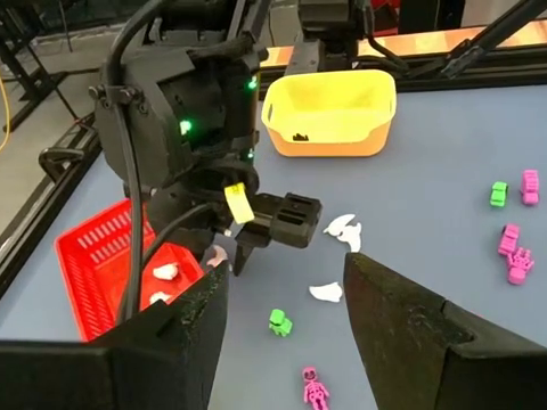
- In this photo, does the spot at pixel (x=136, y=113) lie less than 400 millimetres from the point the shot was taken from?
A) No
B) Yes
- B
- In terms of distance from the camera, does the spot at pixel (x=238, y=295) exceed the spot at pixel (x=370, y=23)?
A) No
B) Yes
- A
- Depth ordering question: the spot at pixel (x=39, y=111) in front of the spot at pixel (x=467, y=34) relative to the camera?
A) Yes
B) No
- B
